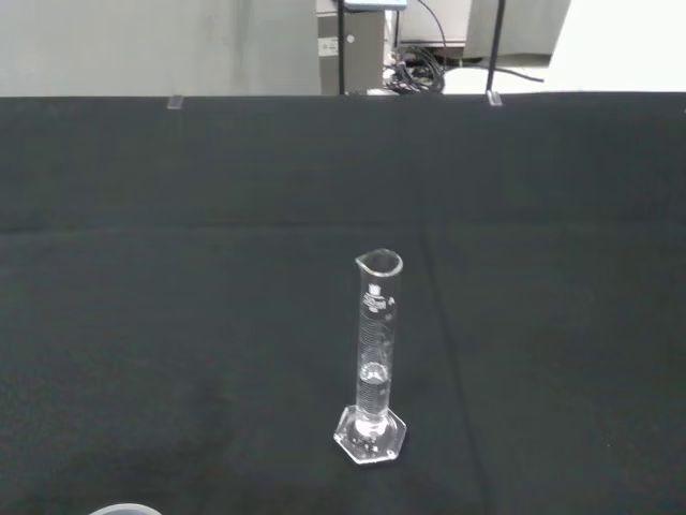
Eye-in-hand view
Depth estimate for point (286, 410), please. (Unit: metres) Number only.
0.581
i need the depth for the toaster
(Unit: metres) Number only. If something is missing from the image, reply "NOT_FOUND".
NOT_FOUND
